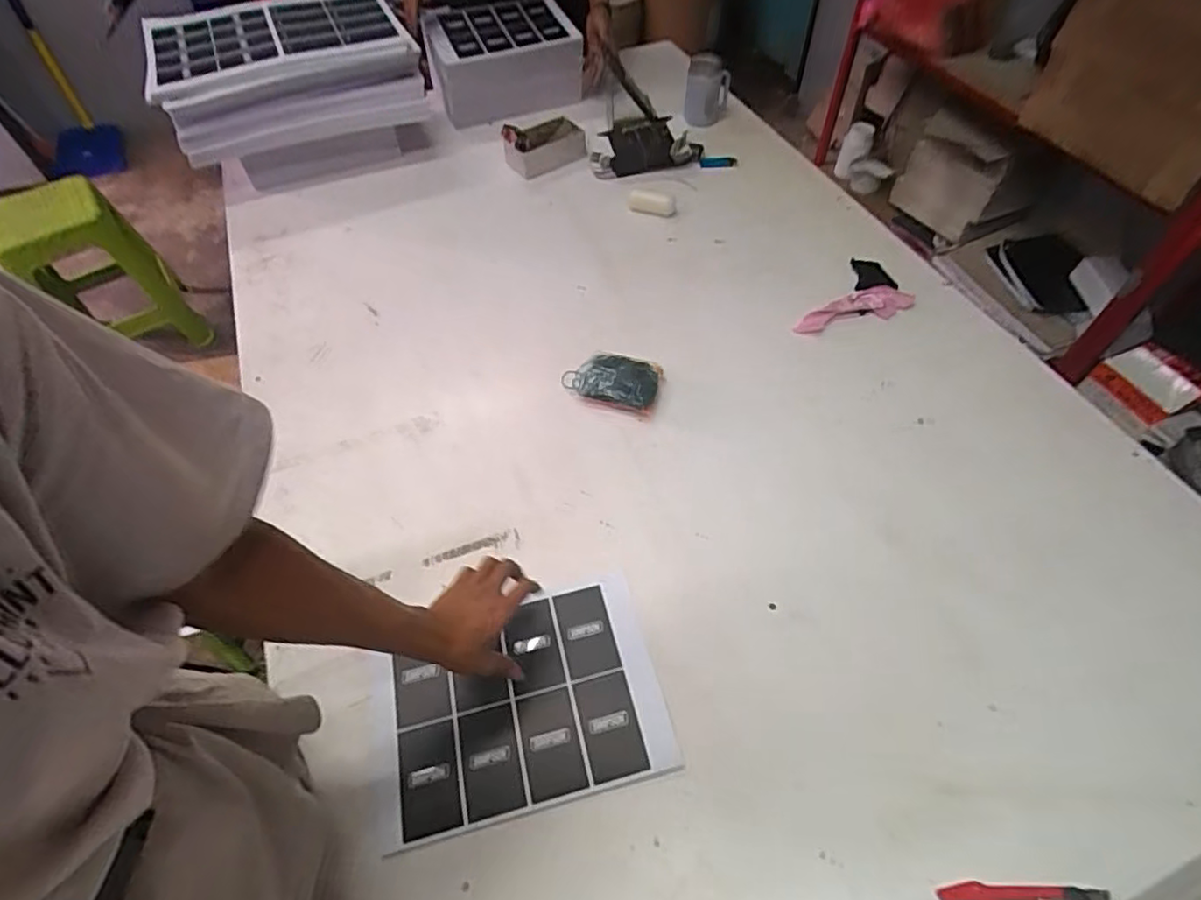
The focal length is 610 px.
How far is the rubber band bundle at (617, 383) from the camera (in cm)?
97.8
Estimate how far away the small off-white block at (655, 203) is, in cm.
128.2
